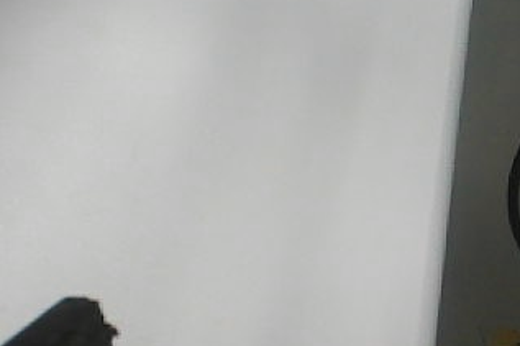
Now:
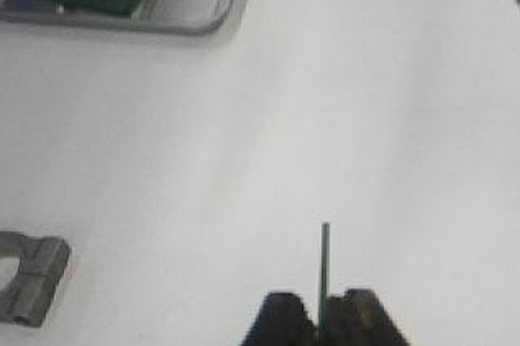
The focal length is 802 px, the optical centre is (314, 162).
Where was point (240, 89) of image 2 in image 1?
out of view
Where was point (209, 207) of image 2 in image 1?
[50, 115]
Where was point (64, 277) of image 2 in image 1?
out of view
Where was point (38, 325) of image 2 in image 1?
out of view
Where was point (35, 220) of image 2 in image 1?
out of view
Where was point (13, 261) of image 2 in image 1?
out of view
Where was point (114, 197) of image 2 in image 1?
out of view
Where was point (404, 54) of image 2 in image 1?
out of view
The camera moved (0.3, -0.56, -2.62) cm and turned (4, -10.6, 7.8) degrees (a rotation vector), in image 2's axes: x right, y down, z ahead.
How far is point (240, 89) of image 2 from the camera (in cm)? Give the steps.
Match in image 1: out of view, so can't triangulate
Depth ≈ 40.7 cm
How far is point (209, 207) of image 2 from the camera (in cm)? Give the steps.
Match in image 1: (50, 115)
Lens distortion: small
With the camera's turn undone = (50, 115) rotated by (-4, 10.6, -7.8) degrees = (206, 197)
Shift in y = 197 − 207 = -10 px
Pixels from centre = 197 − 162 = 35 px
Depth = (focal length × move down − pixels from centre × move ahead) / shift = (802 × (-0.56) − 35 × (-2.62)) / (-10) = (-449.12 − (-91.7)) / (-10) = -357.42 / (-10) = 35.7 cm
